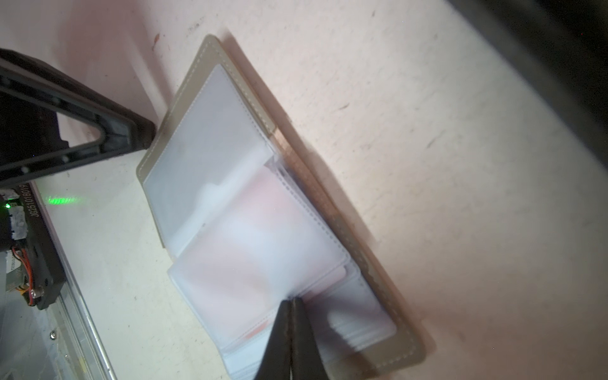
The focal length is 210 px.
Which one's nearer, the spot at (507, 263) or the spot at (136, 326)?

spot at (507, 263)

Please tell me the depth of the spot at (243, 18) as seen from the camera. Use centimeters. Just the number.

9.9

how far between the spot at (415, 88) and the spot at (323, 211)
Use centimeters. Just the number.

5.3

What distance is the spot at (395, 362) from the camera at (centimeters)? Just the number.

8.5

